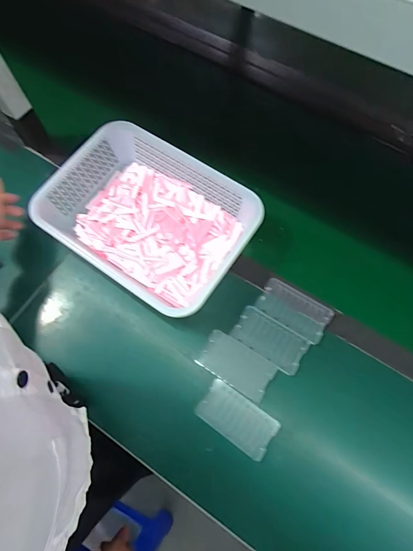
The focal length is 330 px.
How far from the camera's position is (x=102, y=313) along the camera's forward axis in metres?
0.578

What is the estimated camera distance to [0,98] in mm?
568

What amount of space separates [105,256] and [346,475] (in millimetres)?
540

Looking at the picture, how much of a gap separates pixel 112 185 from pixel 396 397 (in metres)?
0.629

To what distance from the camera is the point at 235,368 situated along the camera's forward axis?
1.762 feet

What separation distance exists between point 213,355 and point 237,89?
22.32 inches

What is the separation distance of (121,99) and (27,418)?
69.3 cm

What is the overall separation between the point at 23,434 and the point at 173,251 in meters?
0.382

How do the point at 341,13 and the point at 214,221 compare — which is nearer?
the point at 341,13

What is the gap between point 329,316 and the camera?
55.8 cm

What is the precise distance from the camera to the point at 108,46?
700 mm

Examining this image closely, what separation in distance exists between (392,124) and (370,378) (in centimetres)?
49.1

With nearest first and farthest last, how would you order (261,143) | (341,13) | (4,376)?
(341,13) < (4,376) < (261,143)

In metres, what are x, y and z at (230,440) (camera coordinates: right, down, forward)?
(0.037, 0.250, 0.500)

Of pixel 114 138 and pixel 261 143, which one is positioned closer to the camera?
pixel 114 138

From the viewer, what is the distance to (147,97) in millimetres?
738

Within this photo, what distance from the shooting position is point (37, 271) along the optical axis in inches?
24.09

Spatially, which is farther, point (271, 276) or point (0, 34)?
point (0, 34)

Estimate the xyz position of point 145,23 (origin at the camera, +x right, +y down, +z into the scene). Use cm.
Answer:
(-13.9, -57.5, 75.3)

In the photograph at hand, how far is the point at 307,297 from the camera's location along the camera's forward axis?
1.871 feet

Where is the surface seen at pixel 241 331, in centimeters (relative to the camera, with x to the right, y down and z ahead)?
(5.9, 9.4, 55.4)

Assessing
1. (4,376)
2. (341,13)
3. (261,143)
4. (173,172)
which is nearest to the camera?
(341,13)

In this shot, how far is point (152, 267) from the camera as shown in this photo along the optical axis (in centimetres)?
58.8
